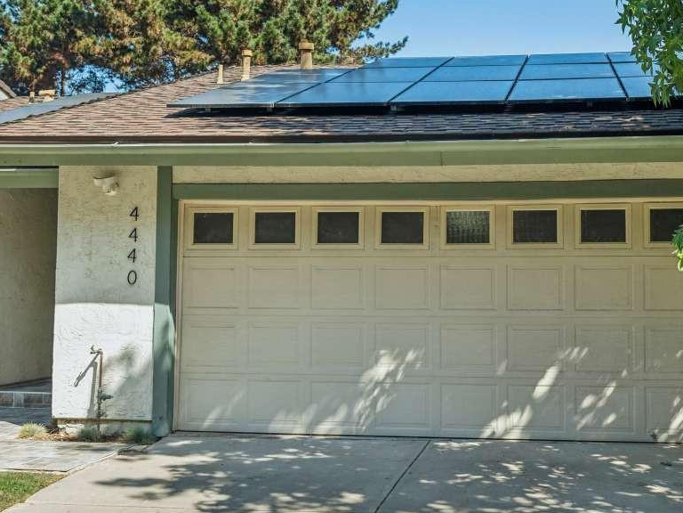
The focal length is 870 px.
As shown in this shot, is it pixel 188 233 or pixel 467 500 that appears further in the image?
pixel 188 233

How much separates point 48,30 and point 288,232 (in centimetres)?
2083

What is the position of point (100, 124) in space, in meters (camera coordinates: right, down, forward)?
(-2.36, -1.30, 8.84)

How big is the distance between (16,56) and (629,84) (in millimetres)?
22655

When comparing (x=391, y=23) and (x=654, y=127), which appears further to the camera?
(x=391, y=23)

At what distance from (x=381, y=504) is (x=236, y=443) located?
8.34 ft

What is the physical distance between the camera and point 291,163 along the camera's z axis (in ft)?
25.9

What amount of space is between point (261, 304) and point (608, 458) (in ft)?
12.0

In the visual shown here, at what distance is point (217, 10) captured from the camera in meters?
25.6

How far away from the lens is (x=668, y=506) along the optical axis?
601cm

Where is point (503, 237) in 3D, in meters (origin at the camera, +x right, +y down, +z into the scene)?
(1.59, -0.19, 8.38)

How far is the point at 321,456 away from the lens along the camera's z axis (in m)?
7.83

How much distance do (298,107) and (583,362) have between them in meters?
3.83

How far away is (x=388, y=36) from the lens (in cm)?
2793

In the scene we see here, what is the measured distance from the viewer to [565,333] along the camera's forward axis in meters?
8.19

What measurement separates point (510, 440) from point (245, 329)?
2845 mm

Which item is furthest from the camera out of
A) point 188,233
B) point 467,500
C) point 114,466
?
point 188,233

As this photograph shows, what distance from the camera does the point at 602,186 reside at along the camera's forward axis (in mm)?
7909

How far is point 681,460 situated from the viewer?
729cm

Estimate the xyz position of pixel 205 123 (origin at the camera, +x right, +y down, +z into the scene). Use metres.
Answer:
(-1.32, -1.31, 8.71)

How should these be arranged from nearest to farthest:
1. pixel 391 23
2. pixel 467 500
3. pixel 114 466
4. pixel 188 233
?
pixel 467 500 < pixel 114 466 < pixel 188 233 < pixel 391 23

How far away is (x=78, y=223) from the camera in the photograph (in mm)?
8786

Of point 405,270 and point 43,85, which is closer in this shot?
point 405,270
